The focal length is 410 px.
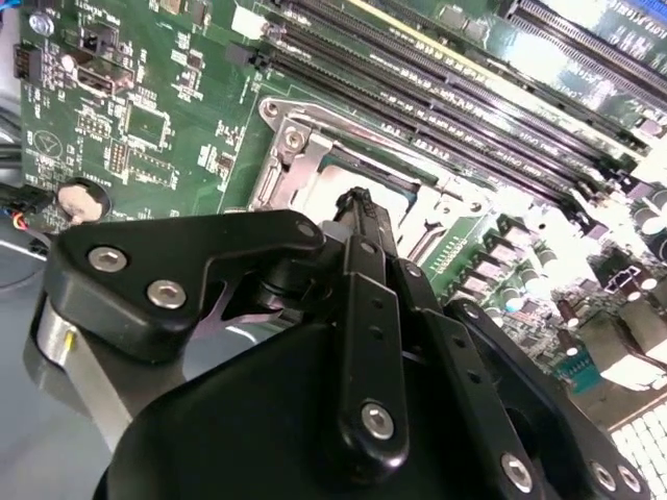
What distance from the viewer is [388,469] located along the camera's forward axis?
0.058 m

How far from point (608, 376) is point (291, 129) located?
18.3 cm

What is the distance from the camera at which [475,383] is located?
81mm

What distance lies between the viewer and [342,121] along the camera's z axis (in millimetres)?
160

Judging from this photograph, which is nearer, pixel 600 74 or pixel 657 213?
pixel 600 74

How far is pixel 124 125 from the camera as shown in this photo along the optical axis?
0.564 feet

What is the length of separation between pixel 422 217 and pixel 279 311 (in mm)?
92

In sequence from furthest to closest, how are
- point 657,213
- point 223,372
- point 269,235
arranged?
point 657,213 > point 269,235 > point 223,372

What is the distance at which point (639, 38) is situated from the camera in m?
0.136

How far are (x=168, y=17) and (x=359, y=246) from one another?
108 millimetres

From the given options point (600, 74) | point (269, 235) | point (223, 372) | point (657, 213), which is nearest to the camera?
point (223, 372)

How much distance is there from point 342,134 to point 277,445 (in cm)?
12.7

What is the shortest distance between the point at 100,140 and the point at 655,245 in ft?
0.811

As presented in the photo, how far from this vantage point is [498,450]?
0.219 ft

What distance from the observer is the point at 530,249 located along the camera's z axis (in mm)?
190

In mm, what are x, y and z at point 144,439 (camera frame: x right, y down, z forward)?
(-25, 25, 53)

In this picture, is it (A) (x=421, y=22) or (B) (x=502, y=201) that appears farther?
(B) (x=502, y=201)

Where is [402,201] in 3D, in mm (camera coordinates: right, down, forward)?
(29, -19, 173)

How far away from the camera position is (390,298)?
9.7cm

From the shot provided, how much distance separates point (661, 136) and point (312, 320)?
0.152 m

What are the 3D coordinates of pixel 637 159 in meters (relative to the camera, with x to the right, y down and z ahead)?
(0.107, -0.030, 0.143)

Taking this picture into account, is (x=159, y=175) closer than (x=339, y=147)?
No

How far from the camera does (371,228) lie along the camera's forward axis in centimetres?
14.4
